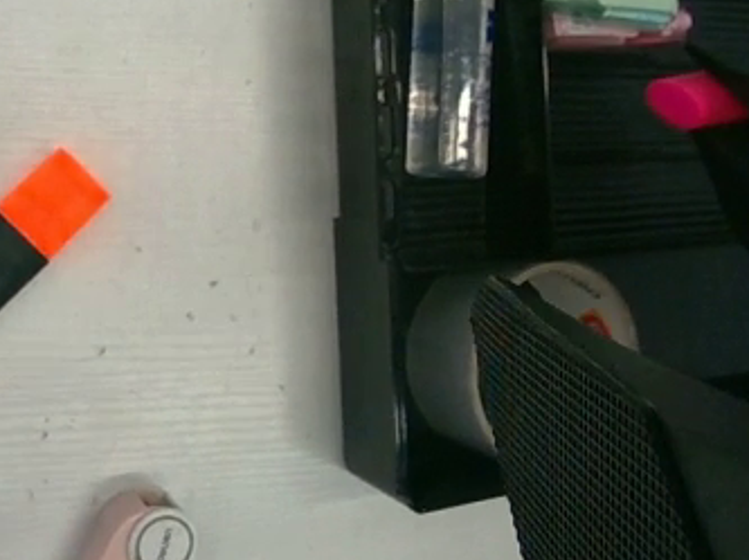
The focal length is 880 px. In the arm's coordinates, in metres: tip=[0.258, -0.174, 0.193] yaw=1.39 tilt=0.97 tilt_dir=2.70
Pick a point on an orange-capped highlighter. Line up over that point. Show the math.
Orange-capped highlighter: at (37, 219)
Spot straight below the gripper: (38, 300)
Error right in the image ~ -0.003 m
Error up in the image ~ 0.029 m
Image right, in the arm's axes = (cos(yaw), sin(yaw)) = (cos(1.39), sin(1.39)) = (0.180, 0.984)
Image up, in the arm's axes = (-sin(yaw), cos(yaw)) = (-0.984, 0.180)
Move = error right * image right + error up * image up = -0.003 * (0.180, 0.984) + 0.029 * (-0.984, 0.180) = (-0.029, 0.002) m
Goal = tip + move = (0.258, -0.174) + (-0.029, 0.002) = (0.229, -0.172) m
Length of the move = sqrt((-0.029)**2 + 0.002**2) = 0.029 m
Lined up before the move (within 0.02 m)? 0.029 >= 0.02, so no
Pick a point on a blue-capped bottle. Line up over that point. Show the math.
Blue-capped bottle: at (450, 50)
Spot straight below the gripper: (38, 300)
Error right in the image ~ 0.154 m
Error up in the image ~ 0.099 m
Image right, in the arm's axes = (cos(yaw), sin(yaw)) = (cos(1.39), sin(1.39)) = (0.180, 0.984)
Image up, in the arm's axes = (-sin(yaw), cos(yaw)) = (-0.984, 0.180)
Move = error right * image right + error up * image up = 0.154 * (0.180, 0.984) + 0.099 * (-0.984, 0.180) = (-0.070, 0.169) m
Goal = tip + move = (0.258, -0.174) + (-0.070, 0.169) = (0.188, -0.005) m
Length of the move = sqrt((-0.070)**2 + 0.169**2) = 0.183 m
Lined up before the move (within 0.02 m)? 0.183 >= 0.02, so no
